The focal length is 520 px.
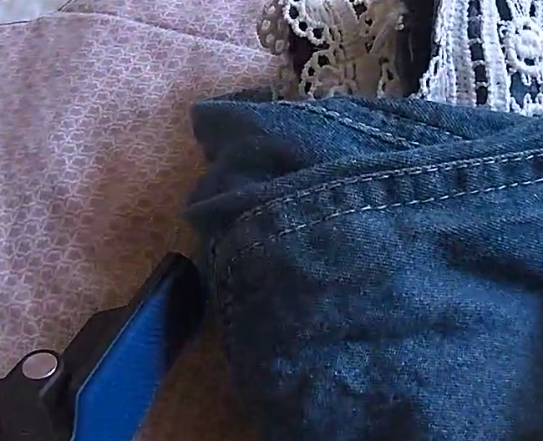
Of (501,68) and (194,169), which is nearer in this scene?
(501,68)

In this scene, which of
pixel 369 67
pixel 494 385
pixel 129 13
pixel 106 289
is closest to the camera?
pixel 494 385

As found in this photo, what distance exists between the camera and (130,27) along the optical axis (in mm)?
162

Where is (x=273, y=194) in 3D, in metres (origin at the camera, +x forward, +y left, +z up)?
(0.090, 0.000, 0.005)

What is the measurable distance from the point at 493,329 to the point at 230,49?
0.382 feet

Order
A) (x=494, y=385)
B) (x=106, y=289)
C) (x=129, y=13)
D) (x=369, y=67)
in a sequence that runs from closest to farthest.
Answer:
(x=494, y=385)
(x=369, y=67)
(x=106, y=289)
(x=129, y=13)

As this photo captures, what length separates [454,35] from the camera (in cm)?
9.5

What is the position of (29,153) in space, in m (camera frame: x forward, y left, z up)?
(0.145, 0.075, 0.017)

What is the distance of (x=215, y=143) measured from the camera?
10.7 cm

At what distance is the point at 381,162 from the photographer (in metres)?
0.085

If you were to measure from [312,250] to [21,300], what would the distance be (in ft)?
0.289

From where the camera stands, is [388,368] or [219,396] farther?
[219,396]

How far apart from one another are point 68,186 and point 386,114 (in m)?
0.093

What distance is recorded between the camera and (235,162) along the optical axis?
10.0 cm

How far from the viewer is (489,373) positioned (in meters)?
0.081

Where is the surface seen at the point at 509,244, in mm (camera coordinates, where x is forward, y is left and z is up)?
(82, -40, -5)

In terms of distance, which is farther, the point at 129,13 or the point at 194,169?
the point at 129,13

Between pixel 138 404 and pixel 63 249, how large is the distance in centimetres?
5.5

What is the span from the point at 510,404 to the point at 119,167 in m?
0.113

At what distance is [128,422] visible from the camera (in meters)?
0.091

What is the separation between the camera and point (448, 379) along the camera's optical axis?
8.1cm

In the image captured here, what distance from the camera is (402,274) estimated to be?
0.084 meters

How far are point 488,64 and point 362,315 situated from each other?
2.26 inches
